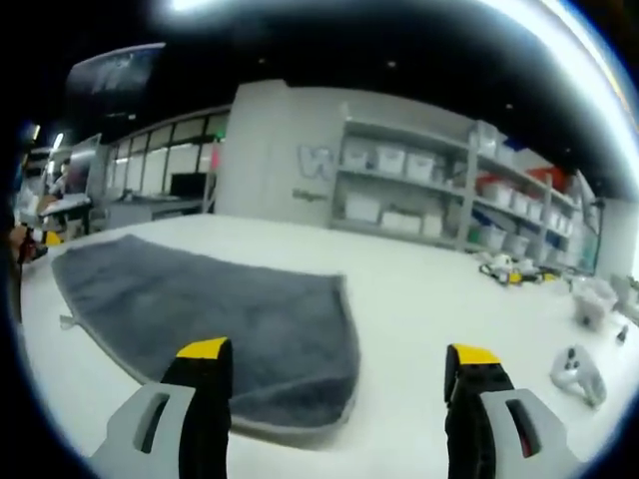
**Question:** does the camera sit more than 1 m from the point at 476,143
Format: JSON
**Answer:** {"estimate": true}

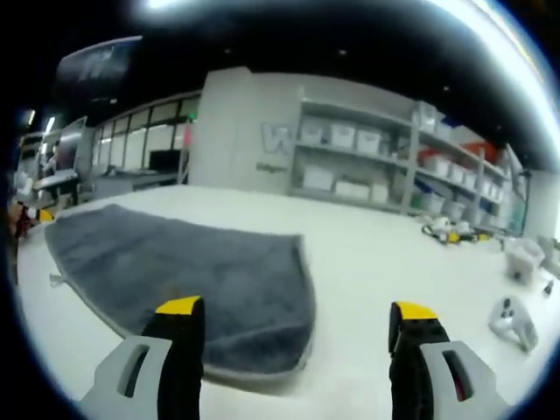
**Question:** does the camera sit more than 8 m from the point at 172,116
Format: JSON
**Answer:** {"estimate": false}

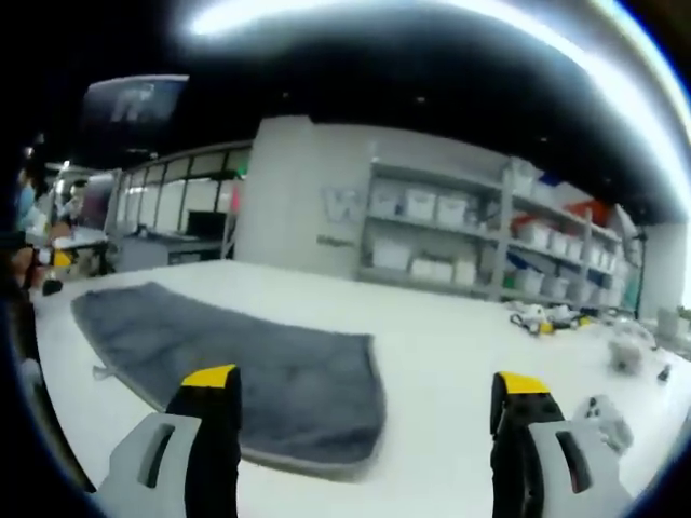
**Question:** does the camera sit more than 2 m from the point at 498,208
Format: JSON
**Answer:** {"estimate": true}

